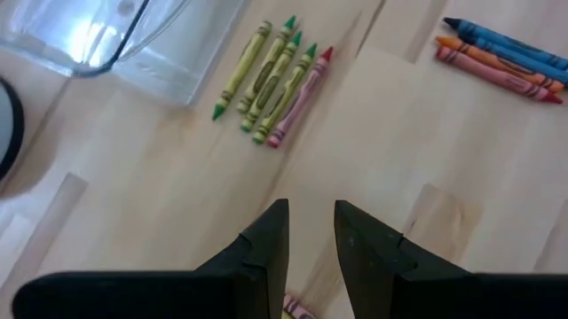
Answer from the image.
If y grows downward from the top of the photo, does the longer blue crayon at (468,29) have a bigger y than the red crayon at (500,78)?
No.
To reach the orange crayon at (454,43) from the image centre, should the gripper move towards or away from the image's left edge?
Away from.
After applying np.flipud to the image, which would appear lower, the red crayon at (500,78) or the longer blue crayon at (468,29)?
The longer blue crayon.
